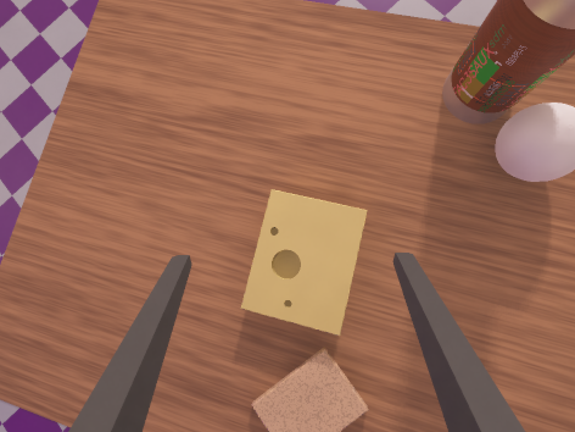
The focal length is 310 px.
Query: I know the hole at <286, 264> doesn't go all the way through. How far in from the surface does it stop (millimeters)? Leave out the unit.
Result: 8
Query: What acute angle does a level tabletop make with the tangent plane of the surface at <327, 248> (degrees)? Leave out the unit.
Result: 0
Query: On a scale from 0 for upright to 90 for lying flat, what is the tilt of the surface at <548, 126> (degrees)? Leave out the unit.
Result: 66
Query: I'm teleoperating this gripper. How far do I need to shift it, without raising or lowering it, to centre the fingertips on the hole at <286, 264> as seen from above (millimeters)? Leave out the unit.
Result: 9
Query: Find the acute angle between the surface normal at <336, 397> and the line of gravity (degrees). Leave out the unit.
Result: 0
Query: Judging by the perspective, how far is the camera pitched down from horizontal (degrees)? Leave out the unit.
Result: 79
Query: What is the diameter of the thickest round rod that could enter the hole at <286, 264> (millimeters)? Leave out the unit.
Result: 18
